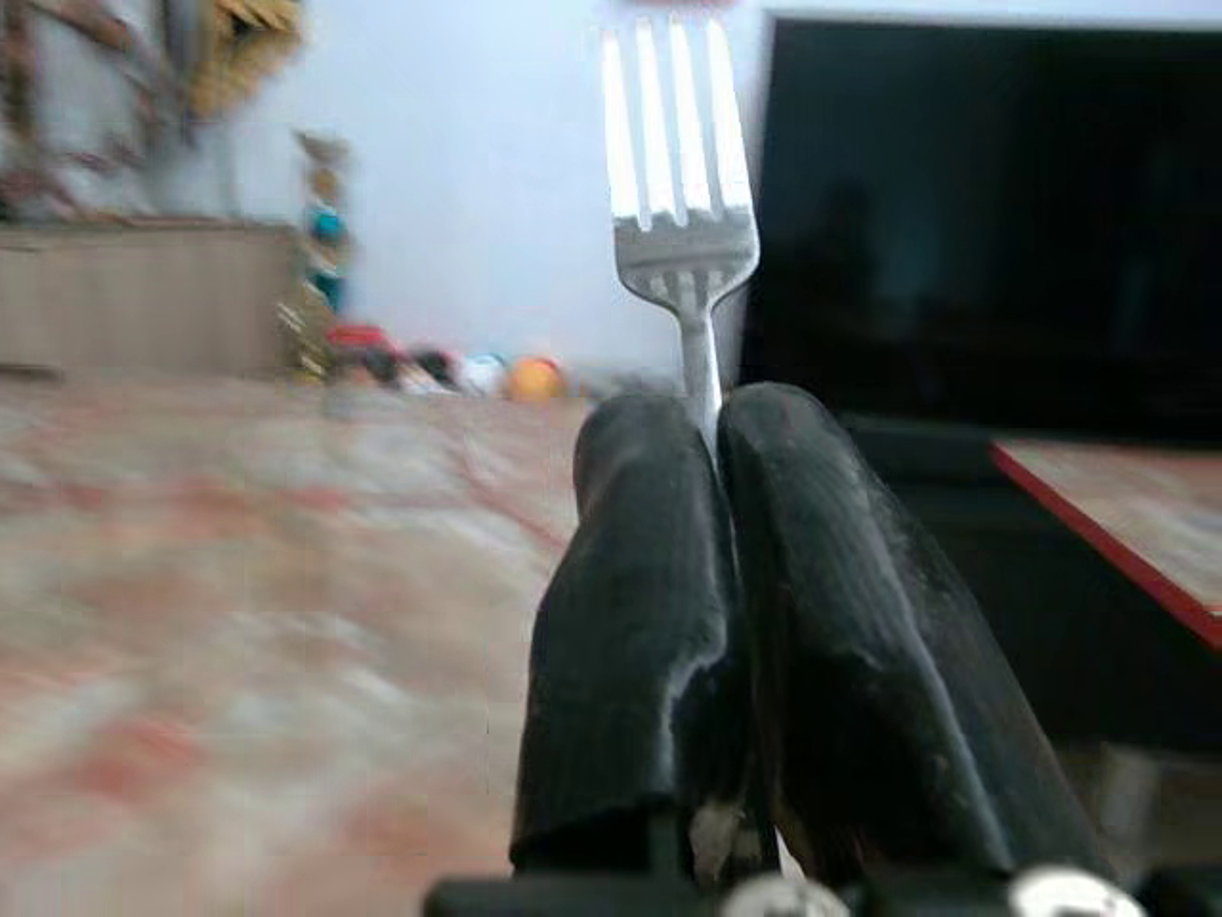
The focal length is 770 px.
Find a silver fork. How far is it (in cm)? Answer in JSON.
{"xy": [690, 243], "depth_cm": 11.5}
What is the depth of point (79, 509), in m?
0.534
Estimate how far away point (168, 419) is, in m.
0.811
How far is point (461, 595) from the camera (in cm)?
43.1
